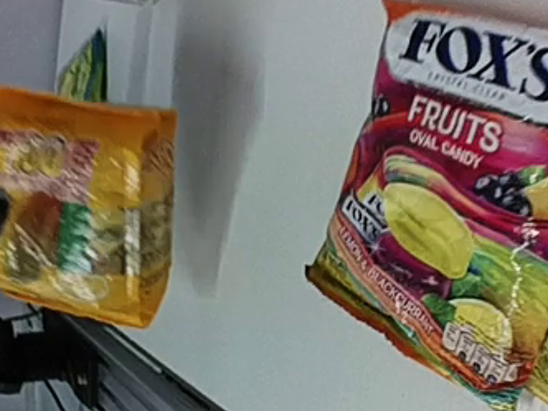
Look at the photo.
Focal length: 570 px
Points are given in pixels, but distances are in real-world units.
Straight-line distance, point <373, 345> to point <482, 231>: 0.109 m.
Comparing point <71, 339> with point <499, 119>, the nearer to the camera is point <499, 119>.
distance from point <38, 205> to point <71, 339> is roughly 0.356 m
Judging by eye, point <330, 236> is 0.283 m from the camera.
